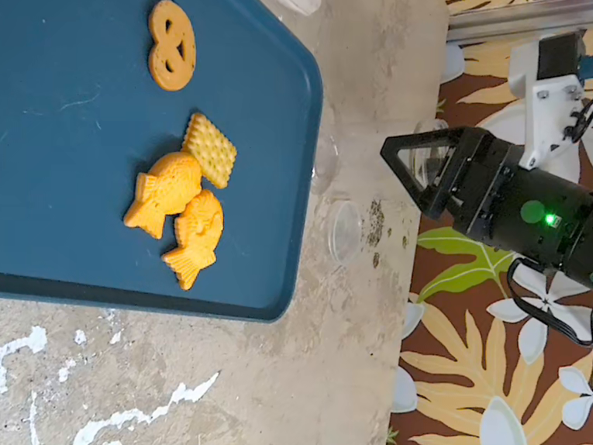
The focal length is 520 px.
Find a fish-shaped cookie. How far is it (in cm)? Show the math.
Location: (168, 186)
Edge pixels: (132, 227), (191, 155)
Size in pixels = √((191 - 132)² + (227 - 155)²) = 93 px
Actual size ≈ 5.6 cm
Distance = focal length × actual size / size in pixels = 520 × 5.6 / 93 = 31.3 cm
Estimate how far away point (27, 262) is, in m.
0.270
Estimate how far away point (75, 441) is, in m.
0.312
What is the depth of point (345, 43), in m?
0.523
